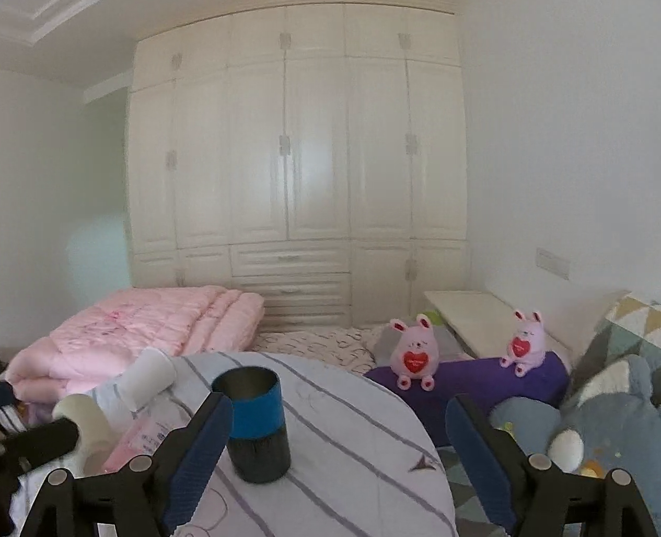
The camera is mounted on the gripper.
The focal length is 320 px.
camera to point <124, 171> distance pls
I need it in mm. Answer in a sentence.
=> Measured from the camera, point <124, 171> is 1939 millimetres away.
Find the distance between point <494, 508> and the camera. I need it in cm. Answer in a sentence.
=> The camera sees point <494, 508> at a depth of 6 centimetres.
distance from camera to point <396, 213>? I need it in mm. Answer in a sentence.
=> The camera is separated from point <396, 213> by 2011 millimetres.
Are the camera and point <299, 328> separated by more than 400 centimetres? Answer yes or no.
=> no
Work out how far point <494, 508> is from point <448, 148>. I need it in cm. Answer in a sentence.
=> The real-world distance between point <494, 508> and point <448, 148> is approximately 216 centimetres.
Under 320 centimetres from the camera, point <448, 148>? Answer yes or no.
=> yes
